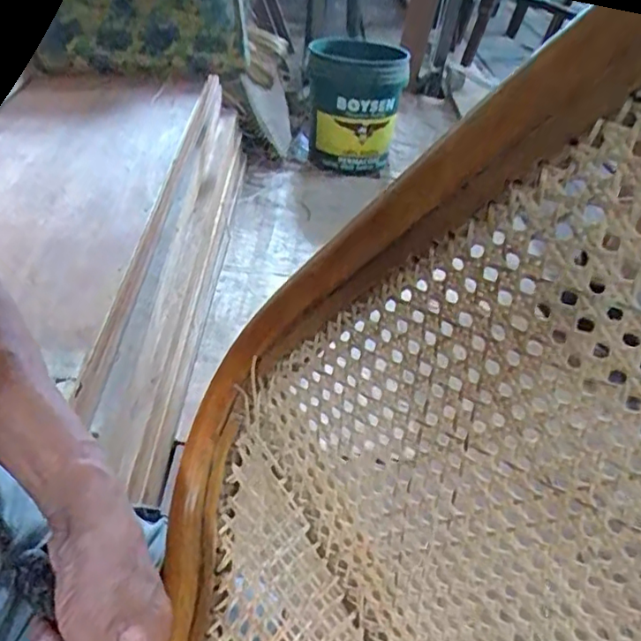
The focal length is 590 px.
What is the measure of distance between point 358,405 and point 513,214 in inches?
5.99

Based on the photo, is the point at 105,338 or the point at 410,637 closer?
the point at 410,637

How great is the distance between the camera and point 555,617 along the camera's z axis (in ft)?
1.017

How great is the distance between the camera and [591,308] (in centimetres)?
24.8

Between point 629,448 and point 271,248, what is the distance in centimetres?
123.0

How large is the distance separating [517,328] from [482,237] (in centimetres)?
4.5

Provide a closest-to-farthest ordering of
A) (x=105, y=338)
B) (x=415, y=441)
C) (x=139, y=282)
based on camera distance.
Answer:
(x=415, y=441) → (x=105, y=338) → (x=139, y=282)

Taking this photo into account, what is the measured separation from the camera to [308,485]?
15.77 inches

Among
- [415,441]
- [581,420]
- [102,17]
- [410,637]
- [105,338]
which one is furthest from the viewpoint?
[102,17]

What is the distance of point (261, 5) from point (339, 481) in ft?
7.212

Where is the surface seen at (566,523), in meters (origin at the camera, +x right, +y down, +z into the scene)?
(0.120, 0.099, 0.288)

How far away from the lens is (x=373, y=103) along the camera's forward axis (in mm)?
1668

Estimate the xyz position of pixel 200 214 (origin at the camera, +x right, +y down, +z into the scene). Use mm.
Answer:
(-242, -215, 1195)

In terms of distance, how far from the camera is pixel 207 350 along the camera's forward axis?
1.125 metres

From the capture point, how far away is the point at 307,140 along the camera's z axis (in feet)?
6.980

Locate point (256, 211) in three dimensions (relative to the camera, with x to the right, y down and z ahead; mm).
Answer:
(-173, -294, 1592)

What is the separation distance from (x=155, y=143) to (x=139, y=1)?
1.582ft

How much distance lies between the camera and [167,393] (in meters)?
0.889

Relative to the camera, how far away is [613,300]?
242mm

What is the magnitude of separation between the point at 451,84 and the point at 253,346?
2.490 metres

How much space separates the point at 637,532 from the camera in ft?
0.875

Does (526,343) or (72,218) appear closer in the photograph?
(526,343)

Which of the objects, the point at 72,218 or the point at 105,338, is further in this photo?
the point at 72,218
